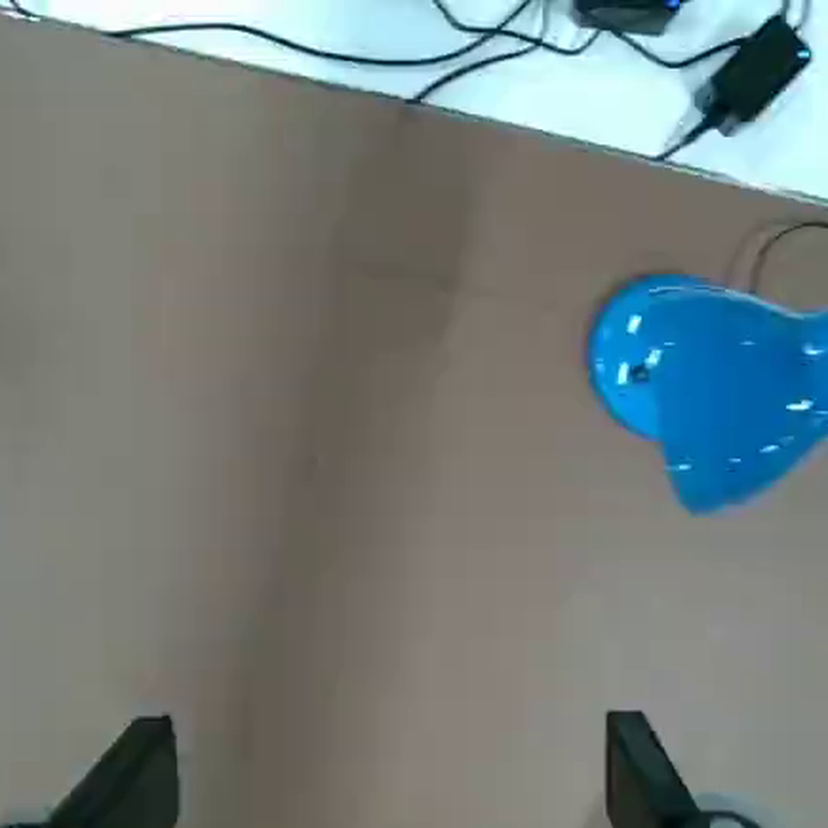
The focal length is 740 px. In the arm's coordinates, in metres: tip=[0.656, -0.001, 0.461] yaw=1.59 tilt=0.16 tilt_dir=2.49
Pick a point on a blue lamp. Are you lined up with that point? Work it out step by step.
Blue lamp: at (779, 383)
Spot straight below the gripper: (375, 532)
Error right in the image: about 0.163 m
Error up in the image: about 0.086 m
Image right, in the arm's axes = (cos(yaw), sin(yaw)) = (cos(1.59), sin(1.59)) = (-0.019, 1.000)
Image up, in the arm's axes = (-sin(yaw), cos(yaw)) = (-1.000, -0.019)
Move = error right * image right + error up * image up = 0.163 * (-0.019, 1.000) + 0.086 * (-1.000, -0.019) = (-0.089, 0.161) m
Goal = tip + move = (0.656, -0.001) + (-0.089, 0.161) = (0.567, 0.160) m
Length of the move = sqrt((-0.089)^2 + 0.161^2) = 0.184 m
Lined up (within 0.02 m)? 0.184 >= 0.02, so no
